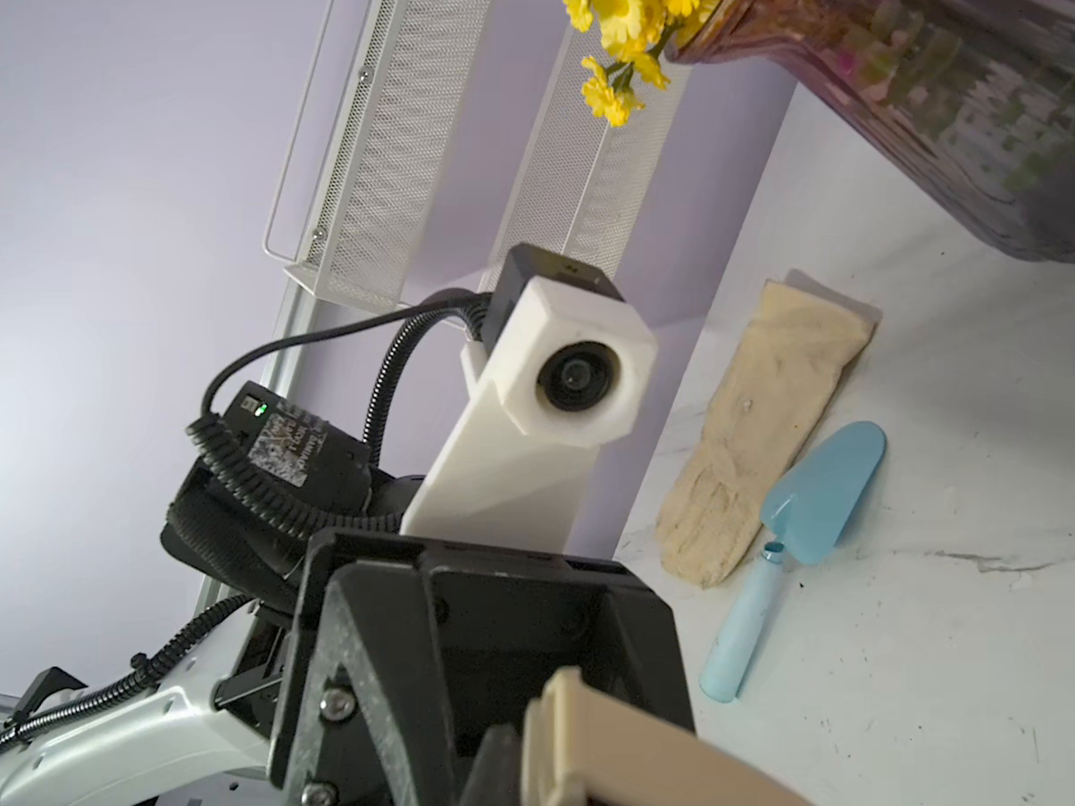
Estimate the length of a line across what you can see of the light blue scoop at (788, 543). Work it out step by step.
Real size ≈ 19.4 cm
Edge pixels: (709, 697), (852, 423)
Size in the image = sqrt((852 - 709)^2 + (697 - 423)^2) = 309 px
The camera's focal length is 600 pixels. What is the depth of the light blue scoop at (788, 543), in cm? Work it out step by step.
Depth = focal length * real size / size in the image = 600 * 19.4 / 309 = 37.7 cm
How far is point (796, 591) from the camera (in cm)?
39.1
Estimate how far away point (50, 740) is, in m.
0.32
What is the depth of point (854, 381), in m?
0.40
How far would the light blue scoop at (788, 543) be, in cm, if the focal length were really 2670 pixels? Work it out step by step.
Depth = focal length * real size / size in the image = 2670 * 19.4 / 309 = 167.6 cm
